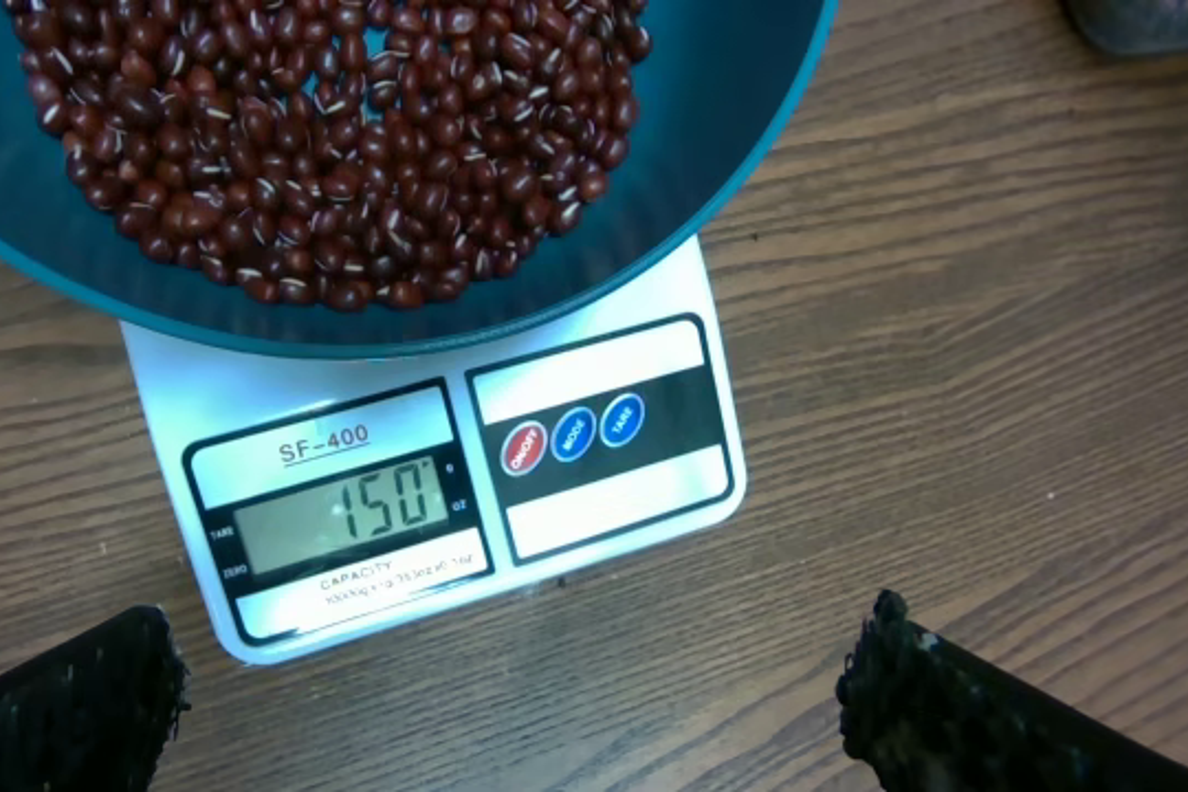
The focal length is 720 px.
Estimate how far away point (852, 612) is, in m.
0.23
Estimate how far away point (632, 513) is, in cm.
20.2
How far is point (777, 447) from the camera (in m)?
0.23
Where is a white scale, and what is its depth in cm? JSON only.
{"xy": [397, 487], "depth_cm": 18.8}
